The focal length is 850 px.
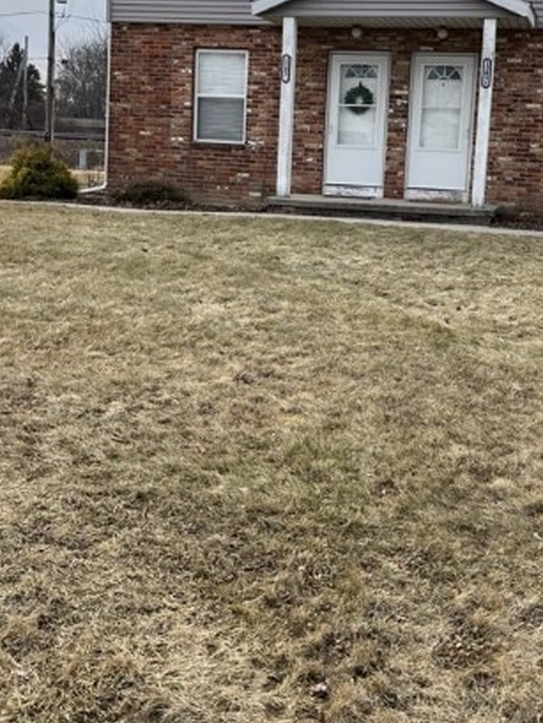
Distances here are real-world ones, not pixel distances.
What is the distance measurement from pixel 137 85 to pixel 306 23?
10.3 feet

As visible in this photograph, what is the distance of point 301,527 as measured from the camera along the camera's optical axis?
311cm

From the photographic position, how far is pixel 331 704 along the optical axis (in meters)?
2.28

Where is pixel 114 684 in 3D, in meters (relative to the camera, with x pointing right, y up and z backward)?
(-0.40, -0.82, -2.34)

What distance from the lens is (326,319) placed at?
575 cm

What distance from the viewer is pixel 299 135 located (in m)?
13.6

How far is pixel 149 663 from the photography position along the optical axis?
242 centimetres

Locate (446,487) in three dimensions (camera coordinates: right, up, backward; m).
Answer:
(0.70, -0.49, -3.44)

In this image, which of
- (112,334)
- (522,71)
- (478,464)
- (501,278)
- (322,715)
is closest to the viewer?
(322,715)

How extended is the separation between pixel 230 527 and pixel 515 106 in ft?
35.9

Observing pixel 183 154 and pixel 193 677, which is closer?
pixel 193 677

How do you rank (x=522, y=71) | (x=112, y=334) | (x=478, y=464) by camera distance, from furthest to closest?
(x=522, y=71)
(x=112, y=334)
(x=478, y=464)

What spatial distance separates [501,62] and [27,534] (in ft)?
37.5

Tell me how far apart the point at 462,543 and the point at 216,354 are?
7.32 feet

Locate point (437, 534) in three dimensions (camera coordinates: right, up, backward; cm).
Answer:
(59, -61, -309)

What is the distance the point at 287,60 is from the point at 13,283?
7.64 metres

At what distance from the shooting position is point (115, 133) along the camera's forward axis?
14.4m

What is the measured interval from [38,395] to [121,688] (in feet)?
7.14

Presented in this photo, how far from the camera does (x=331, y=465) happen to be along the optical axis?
3.59m

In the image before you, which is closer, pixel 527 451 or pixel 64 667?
pixel 64 667

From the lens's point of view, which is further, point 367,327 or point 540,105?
point 540,105

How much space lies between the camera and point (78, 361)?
4.75 m

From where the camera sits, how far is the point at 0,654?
2441 mm
